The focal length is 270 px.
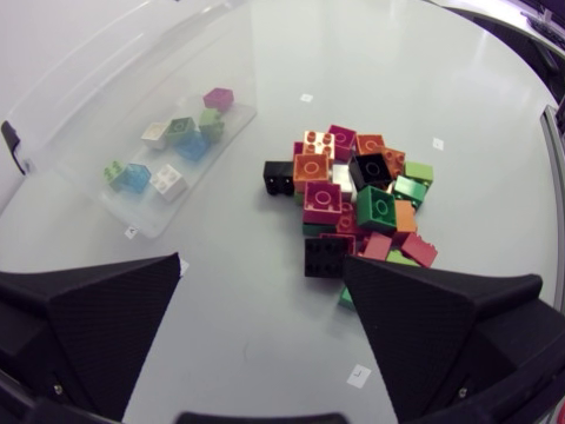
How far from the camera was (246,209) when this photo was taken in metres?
0.280

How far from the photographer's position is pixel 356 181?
0.787 ft

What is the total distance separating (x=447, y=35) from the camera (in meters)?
0.458

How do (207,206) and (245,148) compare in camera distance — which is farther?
(245,148)

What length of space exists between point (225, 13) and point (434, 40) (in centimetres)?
52.4

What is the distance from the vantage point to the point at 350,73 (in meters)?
0.383

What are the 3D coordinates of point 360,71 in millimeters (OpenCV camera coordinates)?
(135, -230, 386)

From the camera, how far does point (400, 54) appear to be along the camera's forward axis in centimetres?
41.0

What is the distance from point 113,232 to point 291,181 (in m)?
0.223

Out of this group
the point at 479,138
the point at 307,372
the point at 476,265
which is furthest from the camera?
the point at 479,138

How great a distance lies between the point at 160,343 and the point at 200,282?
7.5 cm

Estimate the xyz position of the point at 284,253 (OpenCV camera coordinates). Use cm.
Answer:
(0.2, 4.0, 25.2)

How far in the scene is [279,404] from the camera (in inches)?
7.25

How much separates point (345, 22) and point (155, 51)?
0.531 m

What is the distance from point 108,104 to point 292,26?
20.53 inches

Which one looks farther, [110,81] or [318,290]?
[318,290]

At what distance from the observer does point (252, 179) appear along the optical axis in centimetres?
29.8

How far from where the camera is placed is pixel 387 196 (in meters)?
0.227

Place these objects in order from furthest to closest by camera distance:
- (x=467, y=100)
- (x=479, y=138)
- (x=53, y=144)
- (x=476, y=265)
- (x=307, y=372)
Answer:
(x=467, y=100) > (x=479, y=138) > (x=476, y=265) > (x=307, y=372) > (x=53, y=144)

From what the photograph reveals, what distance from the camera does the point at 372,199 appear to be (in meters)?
0.229

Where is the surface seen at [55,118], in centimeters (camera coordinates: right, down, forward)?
(-26.5, -10.6, 21.5)

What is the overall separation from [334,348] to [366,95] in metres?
0.330

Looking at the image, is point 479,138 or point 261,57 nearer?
point 479,138
